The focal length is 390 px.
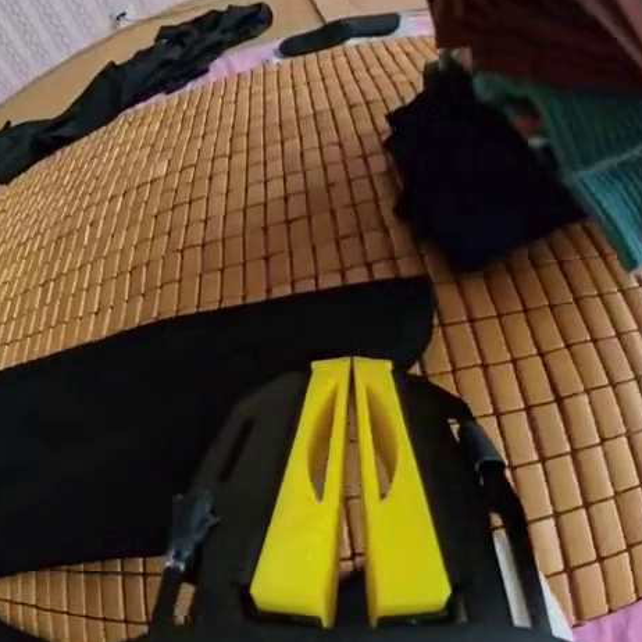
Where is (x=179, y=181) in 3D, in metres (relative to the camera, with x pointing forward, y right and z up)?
(0.537, -0.205, 0.205)

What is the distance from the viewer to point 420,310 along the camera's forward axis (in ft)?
1.106

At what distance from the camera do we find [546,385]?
284mm

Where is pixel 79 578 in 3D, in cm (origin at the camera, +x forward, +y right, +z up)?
(27.7, -23.1, -23.2)

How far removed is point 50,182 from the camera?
0.689 meters

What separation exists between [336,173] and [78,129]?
70.0 centimetres

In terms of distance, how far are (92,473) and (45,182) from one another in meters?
0.686

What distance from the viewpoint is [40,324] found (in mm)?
468

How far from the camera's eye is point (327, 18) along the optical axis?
761 millimetres

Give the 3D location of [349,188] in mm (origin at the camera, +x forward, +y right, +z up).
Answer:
(447, 32, 156)

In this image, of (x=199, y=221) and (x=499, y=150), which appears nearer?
(x=499, y=150)

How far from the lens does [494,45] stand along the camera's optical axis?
0.701ft

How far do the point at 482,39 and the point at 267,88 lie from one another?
51.9 cm

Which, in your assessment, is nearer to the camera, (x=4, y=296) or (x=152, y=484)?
(x=152, y=484)

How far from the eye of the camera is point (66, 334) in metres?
0.444

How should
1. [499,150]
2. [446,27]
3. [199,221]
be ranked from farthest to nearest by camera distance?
[199,221]
[499,150]
[446,27]

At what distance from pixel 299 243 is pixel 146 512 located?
30.2 cm

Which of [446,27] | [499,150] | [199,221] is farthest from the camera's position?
[199,221]

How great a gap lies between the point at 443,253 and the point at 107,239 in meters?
0.452

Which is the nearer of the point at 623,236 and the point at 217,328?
the point at 623,236

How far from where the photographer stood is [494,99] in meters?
0.286

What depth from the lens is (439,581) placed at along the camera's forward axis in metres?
0.055

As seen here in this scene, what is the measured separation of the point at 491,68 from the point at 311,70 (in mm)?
512
